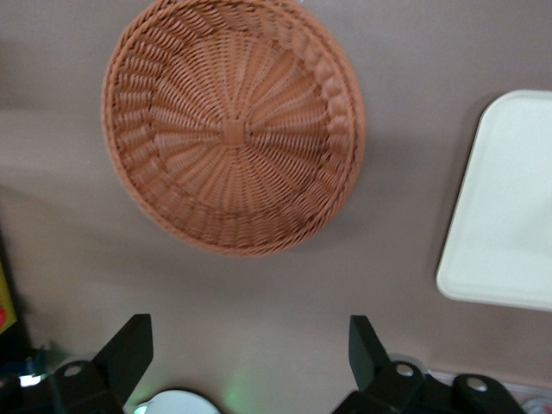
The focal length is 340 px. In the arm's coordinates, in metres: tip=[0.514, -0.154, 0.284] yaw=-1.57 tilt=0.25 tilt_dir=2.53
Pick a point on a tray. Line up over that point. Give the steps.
Tray: pixel (504, 208)
Spot straight below the gripper: (299, 174)
Error right in the picture ~ 0.251 m
Error up in the picture ~ -0.038 m
Picture right, in the arm's axes = (cos(yaw), sin(yaw)) = (cos(-1.57), sin(-1.57)) = (0.001, -1.000)
Picture up, in the arm's axes = (-sin(yaw), cos(yaw)) = (1.000, 0.001)
Move = error right * picture right + error up * picture up = 0.251 * (0.001, -1.000) + (-0.038) * (1.000, 0.001) = (-0.038, -0.251) m
New position = tip + move = (0.514, -0.154) + (-0.038, -0.251) = (0.476, -0.405) m
Distance to move = sqrt((-0.038)**2 + (-0.251)**2) = 0.254 m
Lined up before the move (within 0.02 m)? 0.254 >= 0.02, so no
